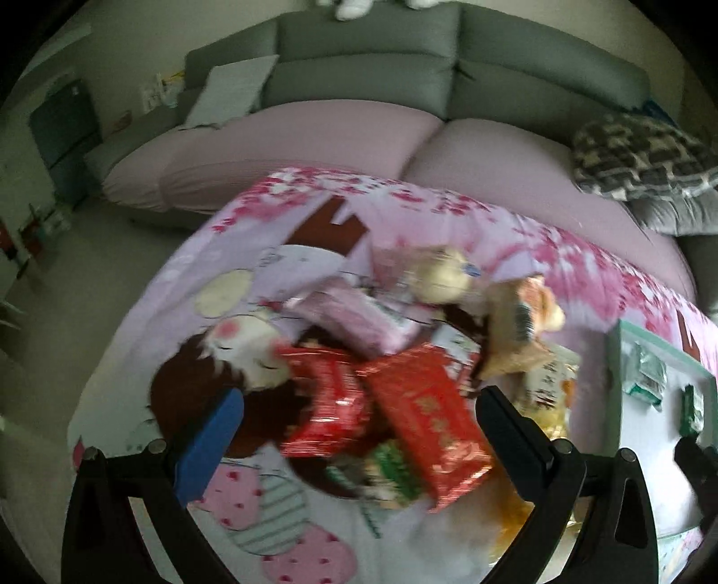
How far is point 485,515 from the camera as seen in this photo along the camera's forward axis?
146mm

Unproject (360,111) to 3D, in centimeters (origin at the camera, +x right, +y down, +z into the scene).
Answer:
(0.7, -58.4, 66.4)

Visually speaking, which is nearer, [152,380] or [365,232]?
[152,380]

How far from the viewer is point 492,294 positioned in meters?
0.224

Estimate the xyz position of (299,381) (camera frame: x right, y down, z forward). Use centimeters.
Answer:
(-4.1, 5.1, 18.8)

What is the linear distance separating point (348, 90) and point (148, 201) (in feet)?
2.774

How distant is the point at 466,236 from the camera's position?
12.19 inches

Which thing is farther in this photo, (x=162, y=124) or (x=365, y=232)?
(x=162, y=124)

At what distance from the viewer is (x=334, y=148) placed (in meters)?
0.513

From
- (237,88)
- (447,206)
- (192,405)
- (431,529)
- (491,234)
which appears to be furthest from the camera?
(237,88)

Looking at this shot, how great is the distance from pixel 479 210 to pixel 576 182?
11.70 inches

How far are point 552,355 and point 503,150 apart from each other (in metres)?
0.512

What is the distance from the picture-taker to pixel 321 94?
2.595 feet

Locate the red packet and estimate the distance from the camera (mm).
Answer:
(426,422), 168 mm

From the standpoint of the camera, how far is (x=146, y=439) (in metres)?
0.177

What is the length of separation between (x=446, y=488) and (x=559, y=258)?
0.307 m

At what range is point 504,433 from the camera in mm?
80

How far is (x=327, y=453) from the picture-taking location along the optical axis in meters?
0.175
